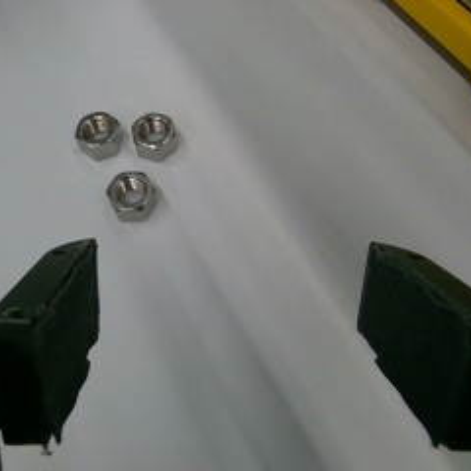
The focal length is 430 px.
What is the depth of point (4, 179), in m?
0.22
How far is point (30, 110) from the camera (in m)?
0.24
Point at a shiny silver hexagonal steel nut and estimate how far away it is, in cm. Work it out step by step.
Location: (132, 189)
Edge pixels: (114, 178), (149, 212)
Span in pixels = sqrt((149 - 114)^2 + (212 - 178)^2) = 49 px
True span ≈ 2.4 cm
Distance = focal length * true span / span in pixels = 430 * 2.4 / 49 = 21.1 cm
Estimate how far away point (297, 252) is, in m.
0.20
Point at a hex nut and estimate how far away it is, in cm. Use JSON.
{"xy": [156, 132], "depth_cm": 22.7}
